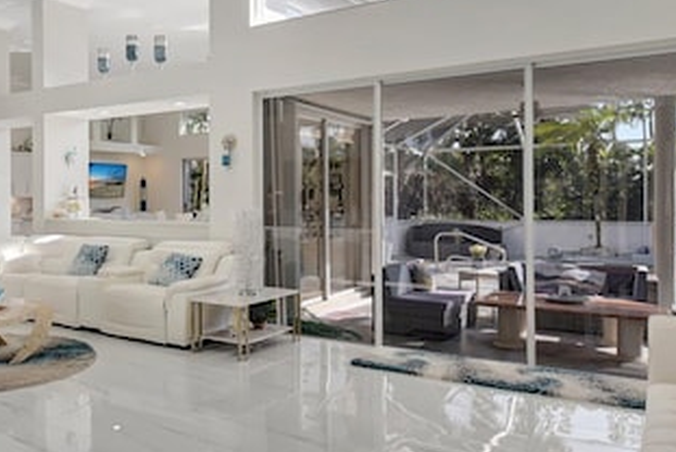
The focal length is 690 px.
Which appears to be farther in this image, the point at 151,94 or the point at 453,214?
the point at 151,94

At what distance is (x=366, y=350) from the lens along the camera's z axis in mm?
5983

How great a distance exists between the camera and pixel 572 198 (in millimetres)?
5368

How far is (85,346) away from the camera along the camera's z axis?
18.7 feet

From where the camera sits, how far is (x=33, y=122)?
803 cm

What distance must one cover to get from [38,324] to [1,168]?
15.9 feet

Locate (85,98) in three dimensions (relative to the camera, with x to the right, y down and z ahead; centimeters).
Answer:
(-293, -148, 755)

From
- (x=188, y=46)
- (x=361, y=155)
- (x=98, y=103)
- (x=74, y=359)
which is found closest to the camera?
(x=74, y=359)

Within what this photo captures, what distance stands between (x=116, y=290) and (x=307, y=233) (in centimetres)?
186

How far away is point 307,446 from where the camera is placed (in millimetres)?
3755

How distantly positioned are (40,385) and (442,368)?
114 inches

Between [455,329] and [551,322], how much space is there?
715mm

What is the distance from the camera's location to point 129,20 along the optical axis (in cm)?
930

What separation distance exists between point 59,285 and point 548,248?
14.3ft

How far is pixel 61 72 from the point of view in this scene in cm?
810

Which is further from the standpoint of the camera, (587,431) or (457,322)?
(457,322)

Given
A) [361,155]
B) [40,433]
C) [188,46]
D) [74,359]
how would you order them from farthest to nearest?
[188,46] → [361,155] → [74,359] → [40,433]

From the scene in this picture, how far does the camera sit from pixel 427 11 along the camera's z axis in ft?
18.6

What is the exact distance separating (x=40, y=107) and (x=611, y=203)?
6.20 m

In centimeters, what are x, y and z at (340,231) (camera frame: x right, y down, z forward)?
(-2, 4, 639)

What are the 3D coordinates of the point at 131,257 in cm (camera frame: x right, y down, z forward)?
(-214, 33, 692)

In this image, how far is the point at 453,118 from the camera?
19.0 feet

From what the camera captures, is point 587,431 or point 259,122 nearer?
point 587,431
